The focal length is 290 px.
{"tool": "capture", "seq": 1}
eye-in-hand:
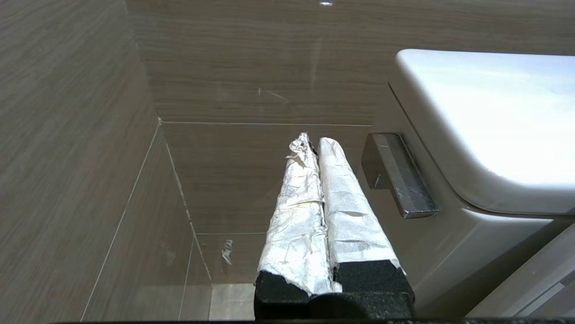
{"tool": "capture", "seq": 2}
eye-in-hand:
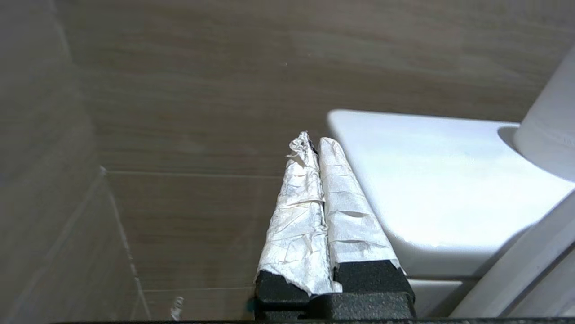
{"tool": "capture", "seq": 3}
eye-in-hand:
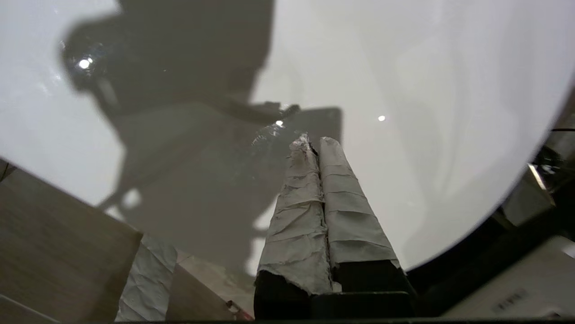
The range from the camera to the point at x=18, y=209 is 49.1 centimeters.
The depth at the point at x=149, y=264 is 55.3 centimeters.
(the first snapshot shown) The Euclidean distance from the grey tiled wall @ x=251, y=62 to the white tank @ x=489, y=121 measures 27.7 centimeters.
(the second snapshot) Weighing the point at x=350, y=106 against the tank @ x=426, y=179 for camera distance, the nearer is the tank @ x=426, y=179.
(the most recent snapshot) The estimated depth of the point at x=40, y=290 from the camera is 44.7 centimeters.
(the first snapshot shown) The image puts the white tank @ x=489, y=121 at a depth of 19.6 centimeters.
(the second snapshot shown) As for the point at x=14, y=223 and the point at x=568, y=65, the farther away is the point at x=14, y=223.
